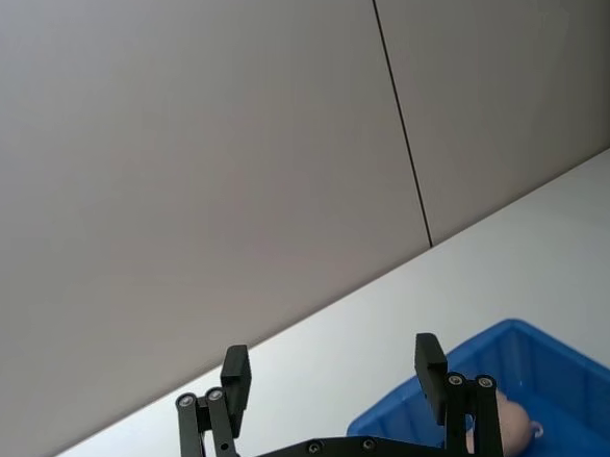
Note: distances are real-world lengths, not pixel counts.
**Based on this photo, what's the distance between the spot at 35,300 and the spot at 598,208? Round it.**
0.73 m

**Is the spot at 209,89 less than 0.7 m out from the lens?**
yes

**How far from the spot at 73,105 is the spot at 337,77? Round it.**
0.30 m

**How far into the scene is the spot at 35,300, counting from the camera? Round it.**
0.44 m

